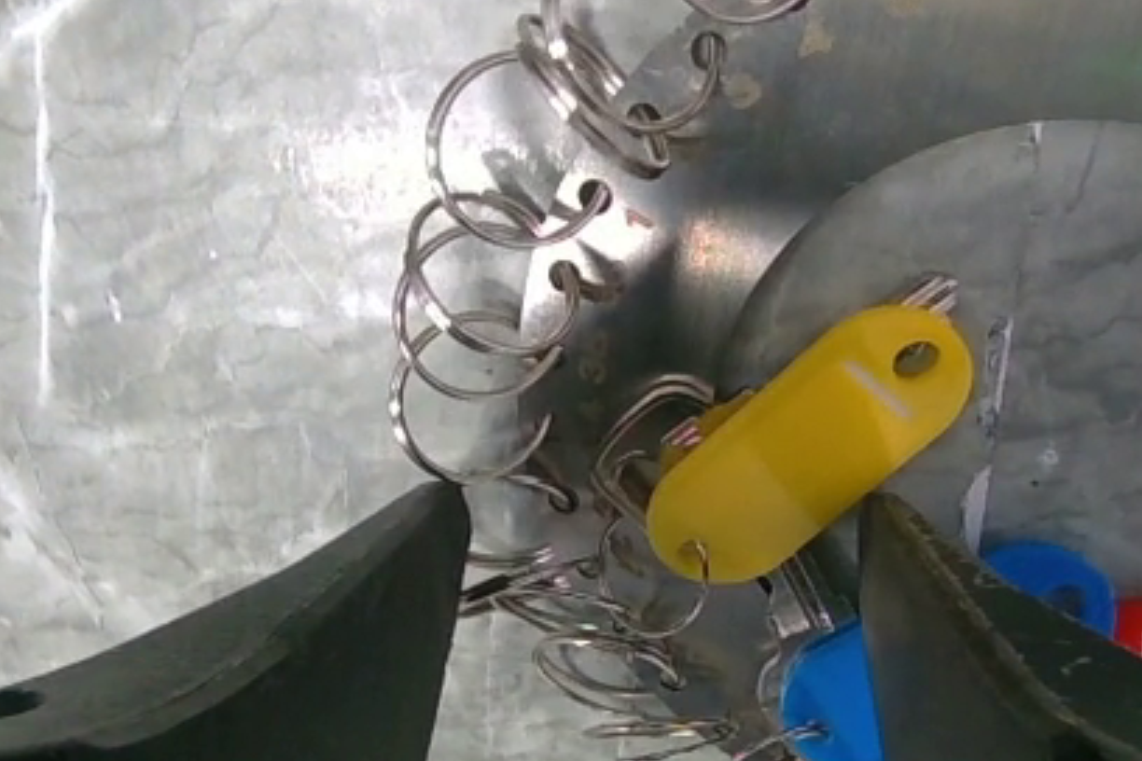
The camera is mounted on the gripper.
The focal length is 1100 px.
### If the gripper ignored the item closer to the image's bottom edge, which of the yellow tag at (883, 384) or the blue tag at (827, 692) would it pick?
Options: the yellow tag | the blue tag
the yellow tag

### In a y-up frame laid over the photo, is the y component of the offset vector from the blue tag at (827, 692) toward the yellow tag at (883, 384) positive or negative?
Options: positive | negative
positive

